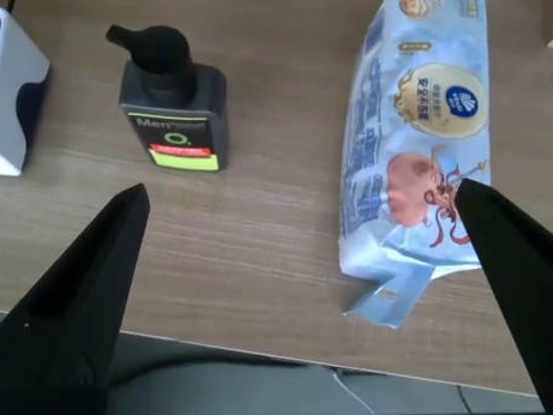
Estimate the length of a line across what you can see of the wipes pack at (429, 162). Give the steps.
Real span ≈ 9.5 cm
Edge pixels: (343, 160), (489, 165)
Span in the image = √((489 − 343)² + (165 − 160)²) = 146 px
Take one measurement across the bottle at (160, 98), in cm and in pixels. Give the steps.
Real span ≈ 6.5 cm
Edge pixels: (119, 100), (226, 95)
Span in the image = √((226 − 119)² + (100 − 95)²) = 107 px
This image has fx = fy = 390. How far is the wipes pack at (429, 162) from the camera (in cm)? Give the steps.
Distance from the camera = focal length × real span / span in the image = 390 × 9.5 / 146 = 25.4 cm
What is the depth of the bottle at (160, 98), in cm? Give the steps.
Distance from the camera = focal length × real span / span in the image = 390 × 6.5 / 107 = 23.7 cm
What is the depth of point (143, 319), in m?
0.303
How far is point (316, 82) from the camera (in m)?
0.370
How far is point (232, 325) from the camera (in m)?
0.307
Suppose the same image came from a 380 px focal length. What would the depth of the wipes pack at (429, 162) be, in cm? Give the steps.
Distance from the camera = focal length × real span / span in the image = 380 × 9.5 / 146 = 24.7 cm
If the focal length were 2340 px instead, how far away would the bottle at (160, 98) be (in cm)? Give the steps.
Distance from the camera = focal length × real span / span in the image = 2340 × 6.5 / 107 = 142.1 cm
